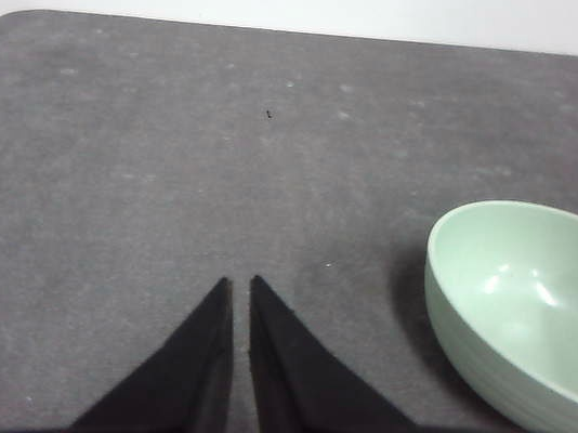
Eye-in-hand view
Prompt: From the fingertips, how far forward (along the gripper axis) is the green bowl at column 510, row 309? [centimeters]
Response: ~13 cm

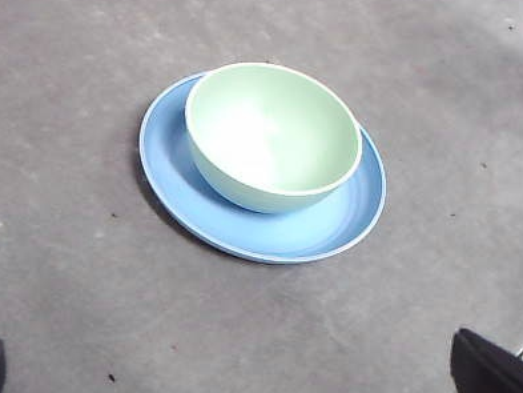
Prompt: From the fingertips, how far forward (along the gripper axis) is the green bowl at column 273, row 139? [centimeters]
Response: ~40 cm

